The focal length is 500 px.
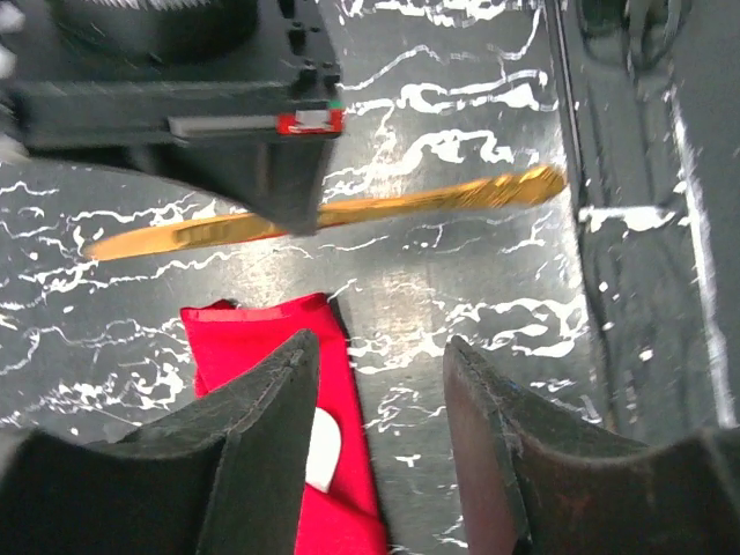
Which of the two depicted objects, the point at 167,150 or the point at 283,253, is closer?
the point at 167,150

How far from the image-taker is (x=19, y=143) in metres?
0.14

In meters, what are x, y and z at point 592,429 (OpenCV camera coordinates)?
(0.036, 0.024, 0.078)

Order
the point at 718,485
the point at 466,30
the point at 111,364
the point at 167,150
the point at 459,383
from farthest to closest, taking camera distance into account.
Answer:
the point at 111,364, the point at 466,30, the point at 167,150, the point at 459,383, the point at 718,485

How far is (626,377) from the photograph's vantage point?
32.3 centimetres

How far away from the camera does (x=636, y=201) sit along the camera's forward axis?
32.9 cm

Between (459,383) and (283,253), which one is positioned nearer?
(459,383)

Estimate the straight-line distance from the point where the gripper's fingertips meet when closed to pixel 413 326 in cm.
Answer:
21.1

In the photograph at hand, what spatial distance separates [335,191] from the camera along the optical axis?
0.38 m

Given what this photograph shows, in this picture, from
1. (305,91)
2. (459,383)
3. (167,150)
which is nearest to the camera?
(459,383)

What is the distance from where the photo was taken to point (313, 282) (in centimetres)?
37.7

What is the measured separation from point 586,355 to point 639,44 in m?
0.21

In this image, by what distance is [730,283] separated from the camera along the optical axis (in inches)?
12.20

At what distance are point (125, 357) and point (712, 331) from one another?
43.3cm

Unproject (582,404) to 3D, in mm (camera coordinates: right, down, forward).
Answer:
(142, 85, 328)

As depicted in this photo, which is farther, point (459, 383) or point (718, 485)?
point (459, 383)

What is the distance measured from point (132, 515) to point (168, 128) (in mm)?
116

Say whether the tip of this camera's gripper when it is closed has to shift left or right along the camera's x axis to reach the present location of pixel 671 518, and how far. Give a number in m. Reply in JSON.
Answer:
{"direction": "right", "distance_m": 0.021}

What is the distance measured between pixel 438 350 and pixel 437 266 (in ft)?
0.20

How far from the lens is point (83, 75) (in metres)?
0.12

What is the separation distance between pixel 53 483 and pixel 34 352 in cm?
47.7

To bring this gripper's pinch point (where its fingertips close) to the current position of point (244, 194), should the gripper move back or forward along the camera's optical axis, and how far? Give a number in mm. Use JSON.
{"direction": "forward", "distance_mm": 49}

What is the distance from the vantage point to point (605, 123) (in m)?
0.34

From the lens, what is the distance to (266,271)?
38.7 centimetres

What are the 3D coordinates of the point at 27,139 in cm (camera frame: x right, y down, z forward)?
(-9.1, -3.7, 13.5)

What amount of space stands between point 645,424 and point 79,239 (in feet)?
1.51

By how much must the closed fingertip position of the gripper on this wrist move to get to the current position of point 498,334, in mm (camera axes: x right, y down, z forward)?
(87, 21, 194)
